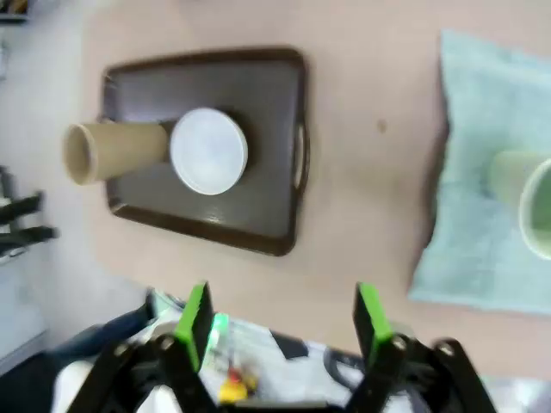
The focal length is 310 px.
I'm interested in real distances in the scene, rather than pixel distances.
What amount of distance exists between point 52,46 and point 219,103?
247.1 cm

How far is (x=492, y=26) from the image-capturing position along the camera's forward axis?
0.276 m

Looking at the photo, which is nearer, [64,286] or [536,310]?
[536,310]

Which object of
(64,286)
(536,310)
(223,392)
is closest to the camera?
(536,310)

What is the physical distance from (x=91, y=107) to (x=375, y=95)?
54.7 cm

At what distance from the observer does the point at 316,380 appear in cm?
71.3

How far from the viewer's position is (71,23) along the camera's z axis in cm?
163.5

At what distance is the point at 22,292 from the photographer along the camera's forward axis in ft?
10.152

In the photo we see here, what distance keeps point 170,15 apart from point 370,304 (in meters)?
0.526

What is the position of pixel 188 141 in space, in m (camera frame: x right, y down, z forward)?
(-0.128, -0.101, 0.420)

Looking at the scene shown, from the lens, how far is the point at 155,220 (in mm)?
529

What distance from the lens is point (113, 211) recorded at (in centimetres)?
56.0

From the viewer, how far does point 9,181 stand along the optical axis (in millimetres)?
2566

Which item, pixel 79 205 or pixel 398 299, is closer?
pixel 398 299

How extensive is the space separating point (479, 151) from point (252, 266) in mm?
376

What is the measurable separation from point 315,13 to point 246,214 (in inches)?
12.13

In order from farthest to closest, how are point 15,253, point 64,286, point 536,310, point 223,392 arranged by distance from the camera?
1. point 15,253
2. point 64,286
3. point 223,392
4. point 536,310

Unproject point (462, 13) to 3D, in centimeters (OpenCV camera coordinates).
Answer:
(23.0, -25.2, 28.7)

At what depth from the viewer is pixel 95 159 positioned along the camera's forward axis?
1.123 feet

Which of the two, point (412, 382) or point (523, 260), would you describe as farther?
point (523, 260)

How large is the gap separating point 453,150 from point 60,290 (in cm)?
352.0

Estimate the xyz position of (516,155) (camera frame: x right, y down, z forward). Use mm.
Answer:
(243, -60, 251)

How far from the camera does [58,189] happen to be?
7.031ft
